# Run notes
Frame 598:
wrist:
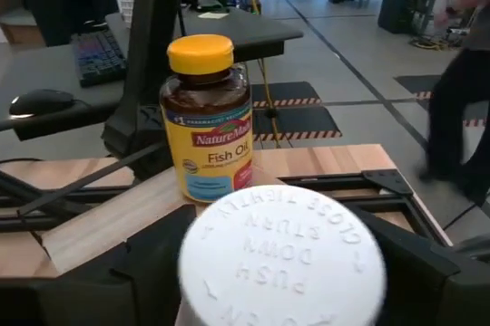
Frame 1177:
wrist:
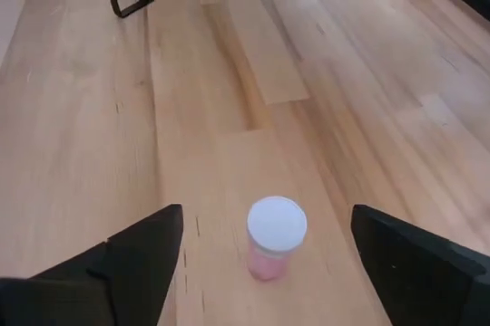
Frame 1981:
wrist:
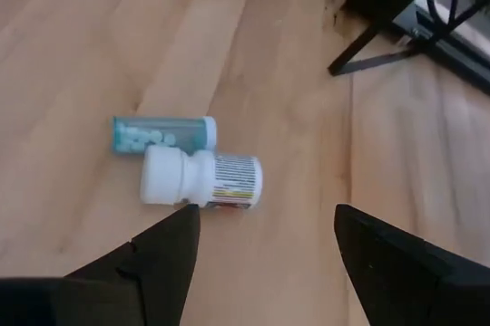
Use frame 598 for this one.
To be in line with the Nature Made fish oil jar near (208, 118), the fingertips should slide 1.4 in to the left.
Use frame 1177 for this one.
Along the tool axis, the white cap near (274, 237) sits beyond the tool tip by 0.4 in.
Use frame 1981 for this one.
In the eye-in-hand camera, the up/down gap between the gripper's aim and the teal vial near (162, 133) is 0.3 in up.
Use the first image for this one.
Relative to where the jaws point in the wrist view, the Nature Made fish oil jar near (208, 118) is 0.5 in up.
